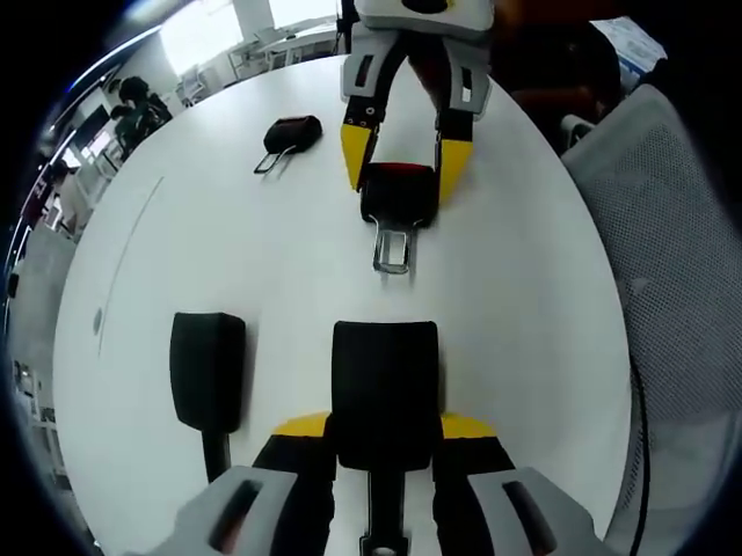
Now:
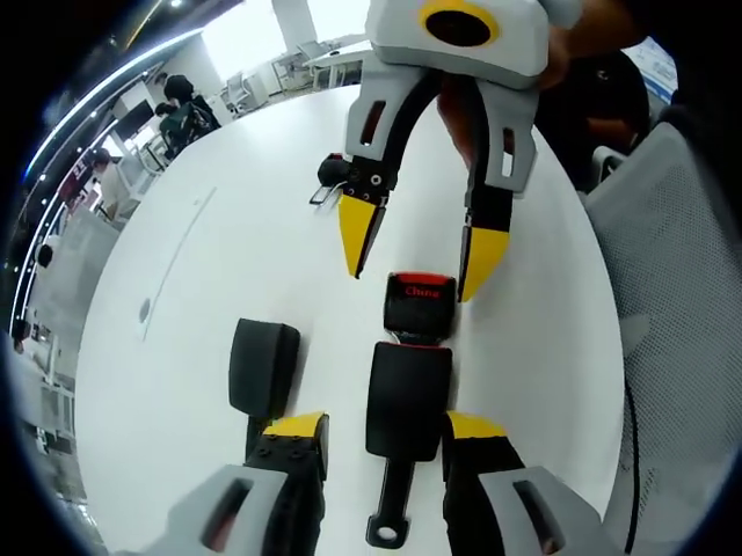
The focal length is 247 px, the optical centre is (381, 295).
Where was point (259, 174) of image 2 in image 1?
[206, 154]
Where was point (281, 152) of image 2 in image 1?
[229, 130]
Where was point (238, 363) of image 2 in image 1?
[178, 366]
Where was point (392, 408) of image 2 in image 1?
[365, 410]
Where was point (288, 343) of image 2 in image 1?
[230, 337]
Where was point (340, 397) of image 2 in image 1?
[301, 399]
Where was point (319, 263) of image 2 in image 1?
[265, 237]
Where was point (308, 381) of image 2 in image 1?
[262, 381]
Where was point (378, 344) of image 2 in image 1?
[338, 324]
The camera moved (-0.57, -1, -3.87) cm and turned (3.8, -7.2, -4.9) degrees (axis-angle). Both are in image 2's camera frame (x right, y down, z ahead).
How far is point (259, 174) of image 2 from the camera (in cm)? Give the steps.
Same point in image 1: (206, 154)
Lens distortion: too large to triangulate
Estimated depth ~ 31.9 cm
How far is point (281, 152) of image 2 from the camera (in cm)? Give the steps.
Same point in image 1: (229, 130)
Lens distortion: too large to triangulate
Estimated depth ~ 34.0 cm
